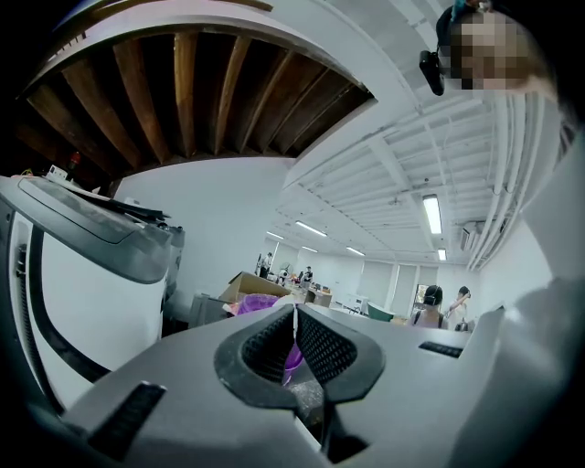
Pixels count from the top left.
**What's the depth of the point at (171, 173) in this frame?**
105.6 cm

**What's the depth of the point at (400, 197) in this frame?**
168.2 cm

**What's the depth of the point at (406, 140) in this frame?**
107.4 cm

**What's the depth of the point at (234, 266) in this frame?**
144.2 cm

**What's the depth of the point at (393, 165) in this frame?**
127.5 cm

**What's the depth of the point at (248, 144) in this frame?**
143.7 cm

